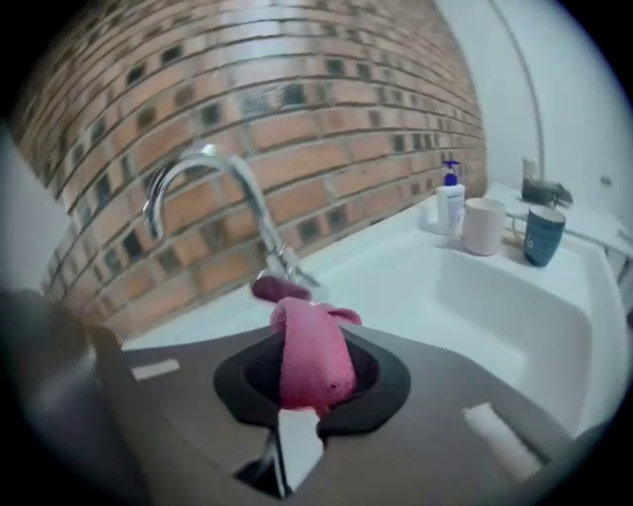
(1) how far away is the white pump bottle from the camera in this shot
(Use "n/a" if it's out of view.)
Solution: Roughly 249 millimeters.
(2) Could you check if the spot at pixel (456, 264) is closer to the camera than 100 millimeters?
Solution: No.
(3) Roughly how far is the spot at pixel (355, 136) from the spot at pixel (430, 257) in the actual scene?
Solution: Roughly 281 millimeters.
